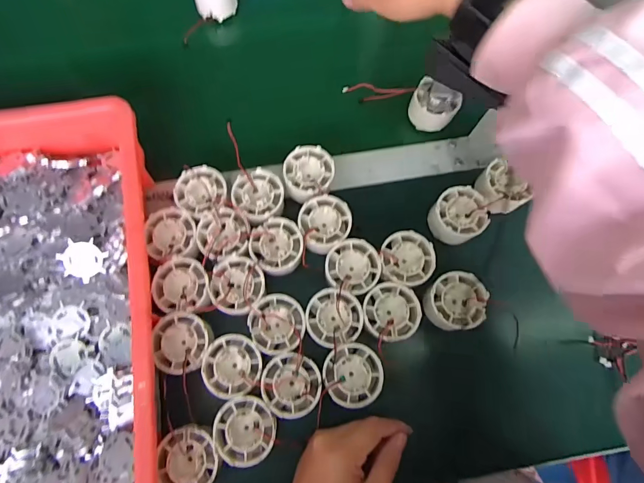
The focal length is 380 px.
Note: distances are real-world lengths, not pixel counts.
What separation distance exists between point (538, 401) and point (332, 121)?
44.4 cm

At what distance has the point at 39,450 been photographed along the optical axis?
32.4cm

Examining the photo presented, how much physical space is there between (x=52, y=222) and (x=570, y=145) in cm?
43.2

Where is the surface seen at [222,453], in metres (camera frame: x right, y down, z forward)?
(-0.083, 0.176, 0.313)

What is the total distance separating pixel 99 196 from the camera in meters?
0.382

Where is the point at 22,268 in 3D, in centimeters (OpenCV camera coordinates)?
(-29.5, 2.6, 36.1)

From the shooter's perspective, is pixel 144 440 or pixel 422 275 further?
pixel 422 275

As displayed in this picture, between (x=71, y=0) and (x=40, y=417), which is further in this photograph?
(x=71, y=0)

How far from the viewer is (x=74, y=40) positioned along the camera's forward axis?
761mm

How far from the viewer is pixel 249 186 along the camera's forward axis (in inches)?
15.42

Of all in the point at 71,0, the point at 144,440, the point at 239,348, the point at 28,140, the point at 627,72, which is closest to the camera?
the point at 627,72

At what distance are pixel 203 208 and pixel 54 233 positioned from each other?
0.484ft

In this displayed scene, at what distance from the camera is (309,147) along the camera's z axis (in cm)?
39.8

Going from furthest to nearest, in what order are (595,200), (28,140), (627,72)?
1. (28,140)
2. (595,200)
3. (627,72)

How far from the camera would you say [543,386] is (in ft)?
1.308

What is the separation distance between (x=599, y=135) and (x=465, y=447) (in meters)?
0.339

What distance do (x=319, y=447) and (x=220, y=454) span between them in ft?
0.272

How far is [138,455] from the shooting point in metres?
0.277

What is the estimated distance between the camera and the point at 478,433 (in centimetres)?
40.9

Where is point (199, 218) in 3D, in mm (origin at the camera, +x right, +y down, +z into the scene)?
(-123, -22, 374)

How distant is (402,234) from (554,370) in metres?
0.208

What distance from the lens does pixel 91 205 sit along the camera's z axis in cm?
38.5
